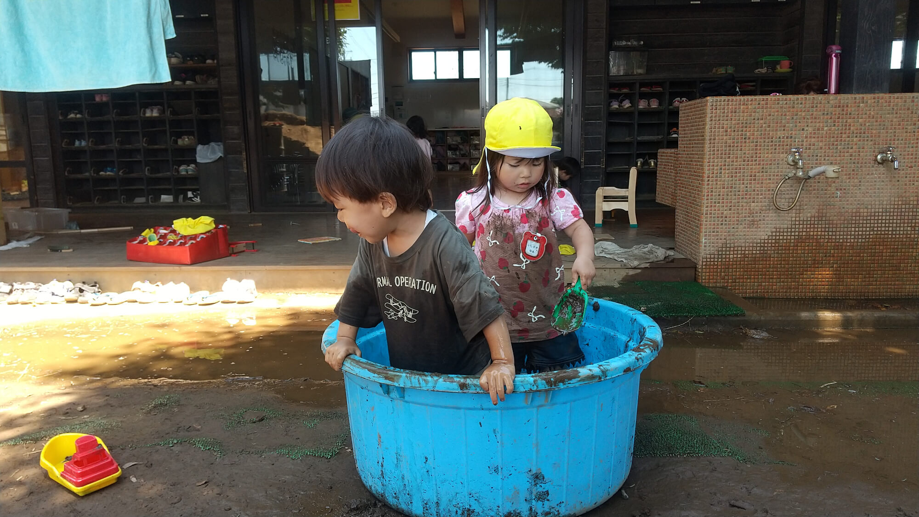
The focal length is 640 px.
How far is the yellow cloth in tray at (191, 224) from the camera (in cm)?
529.3
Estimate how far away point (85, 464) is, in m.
2.111
